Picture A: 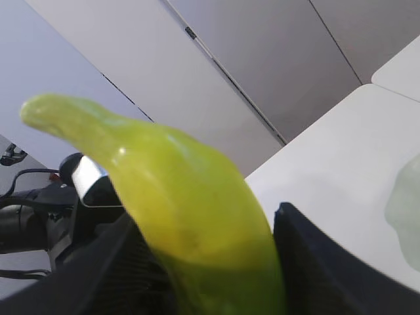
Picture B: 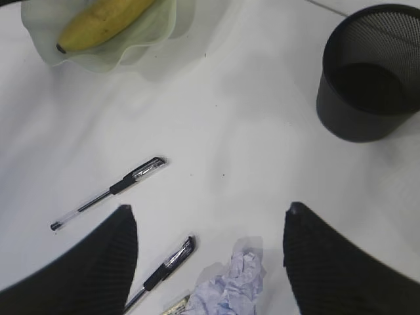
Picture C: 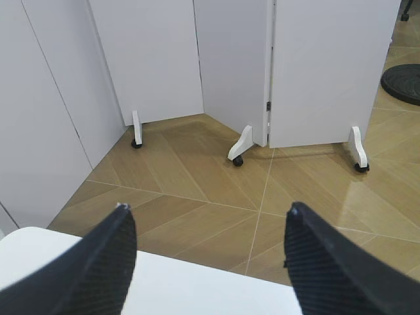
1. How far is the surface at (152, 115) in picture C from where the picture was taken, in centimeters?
158.9 cm
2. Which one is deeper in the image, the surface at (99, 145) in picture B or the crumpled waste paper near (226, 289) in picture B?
the surface at (99, 145) in picture B
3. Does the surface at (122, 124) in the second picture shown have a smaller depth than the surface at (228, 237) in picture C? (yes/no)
yes
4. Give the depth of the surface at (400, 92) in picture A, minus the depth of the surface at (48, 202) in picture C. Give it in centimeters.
-52.9 cm
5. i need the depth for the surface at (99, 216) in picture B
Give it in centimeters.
36.5 cm
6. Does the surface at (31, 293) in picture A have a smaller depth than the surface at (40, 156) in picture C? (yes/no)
yes
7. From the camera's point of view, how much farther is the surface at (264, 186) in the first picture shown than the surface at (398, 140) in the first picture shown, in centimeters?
16.3 cm
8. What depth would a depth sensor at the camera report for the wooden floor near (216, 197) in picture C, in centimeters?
125.3 cm
